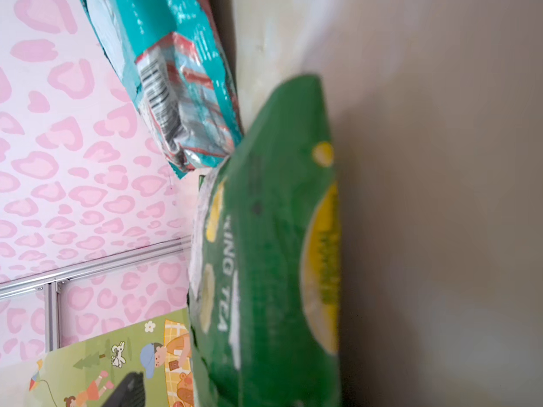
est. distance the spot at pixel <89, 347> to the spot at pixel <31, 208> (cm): 40
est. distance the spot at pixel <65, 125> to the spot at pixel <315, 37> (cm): 51
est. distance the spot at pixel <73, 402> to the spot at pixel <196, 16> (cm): 36
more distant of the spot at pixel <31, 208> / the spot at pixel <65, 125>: spot at pixel <31, 208>
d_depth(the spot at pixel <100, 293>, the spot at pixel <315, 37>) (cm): 70
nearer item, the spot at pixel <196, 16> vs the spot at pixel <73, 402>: spot at pixel <196, 16>
